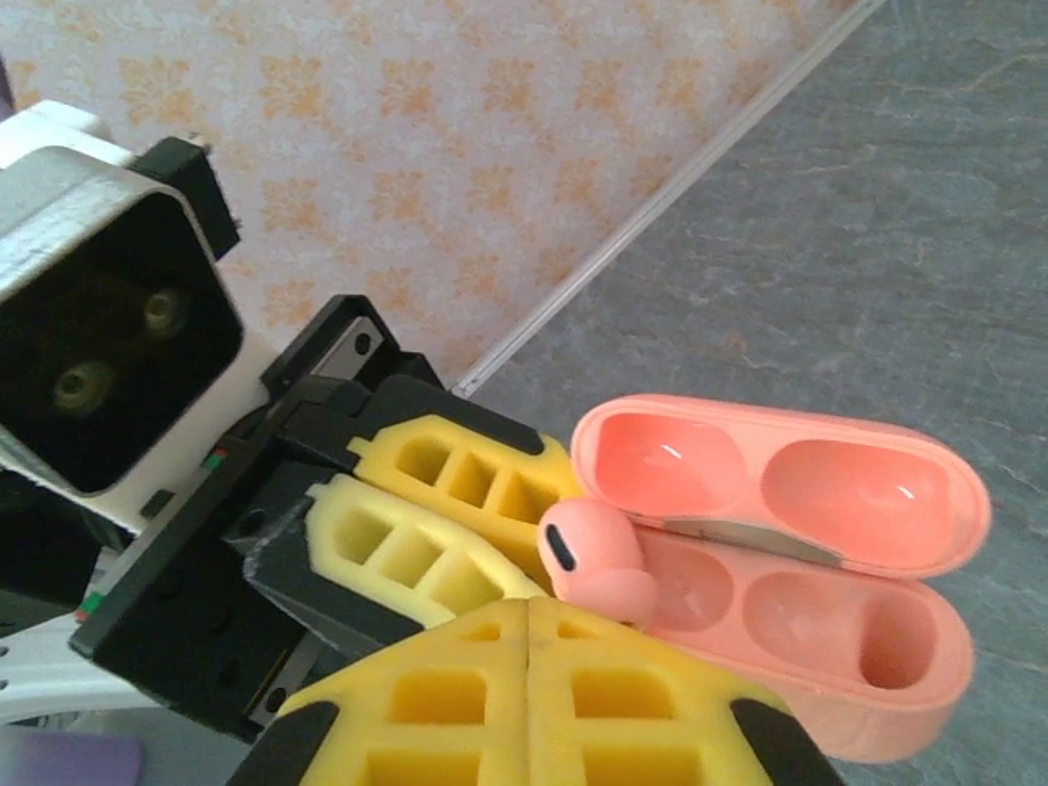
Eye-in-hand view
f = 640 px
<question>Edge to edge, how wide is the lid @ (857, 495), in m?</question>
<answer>~0.022 m.</answer>
